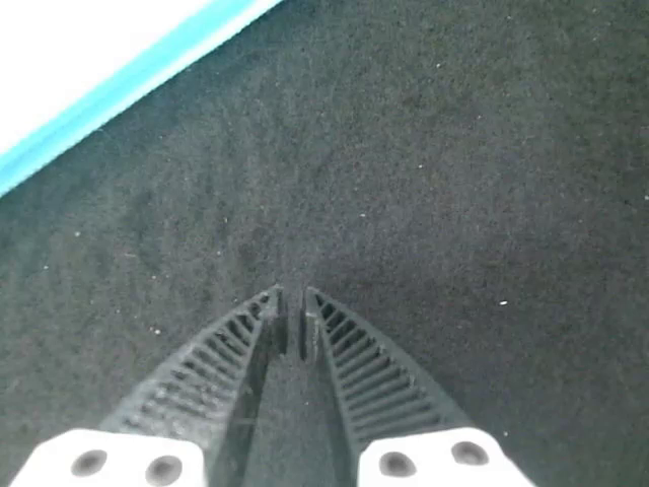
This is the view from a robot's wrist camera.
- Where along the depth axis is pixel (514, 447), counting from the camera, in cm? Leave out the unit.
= 14.1
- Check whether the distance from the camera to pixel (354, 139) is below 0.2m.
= Yes.
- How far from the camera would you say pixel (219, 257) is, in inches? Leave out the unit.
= 6.1
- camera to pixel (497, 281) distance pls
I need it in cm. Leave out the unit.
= 14.4
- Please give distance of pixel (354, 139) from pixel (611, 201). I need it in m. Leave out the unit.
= 0.082
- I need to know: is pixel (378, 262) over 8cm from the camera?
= Yes.
